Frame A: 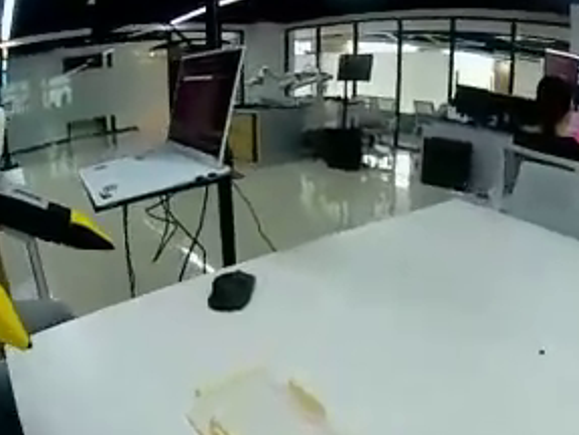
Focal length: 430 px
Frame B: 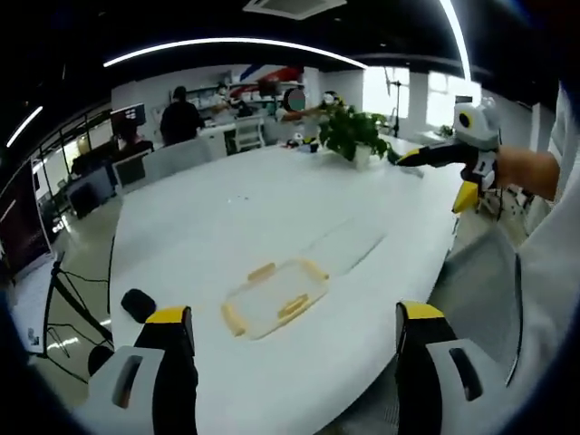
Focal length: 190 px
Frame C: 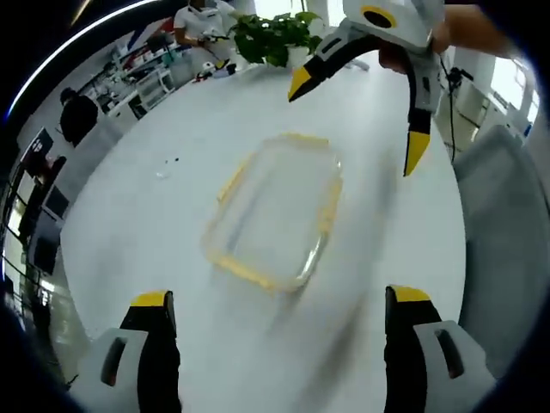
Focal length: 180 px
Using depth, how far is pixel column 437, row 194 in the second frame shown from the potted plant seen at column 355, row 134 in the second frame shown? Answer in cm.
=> 44.9
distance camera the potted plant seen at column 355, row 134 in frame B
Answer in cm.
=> 76.5
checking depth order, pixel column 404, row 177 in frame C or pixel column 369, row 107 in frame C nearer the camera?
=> pixel column 404, row 177 in frame C
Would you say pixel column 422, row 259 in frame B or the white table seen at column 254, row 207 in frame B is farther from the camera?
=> white table seen at column 254, row 207 in frame B
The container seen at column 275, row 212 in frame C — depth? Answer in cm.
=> 25.3
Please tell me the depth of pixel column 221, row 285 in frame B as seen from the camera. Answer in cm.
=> 34.5
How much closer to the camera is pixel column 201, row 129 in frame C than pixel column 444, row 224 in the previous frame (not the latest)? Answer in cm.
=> 7.1
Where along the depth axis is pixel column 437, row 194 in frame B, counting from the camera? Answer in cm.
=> 65.8
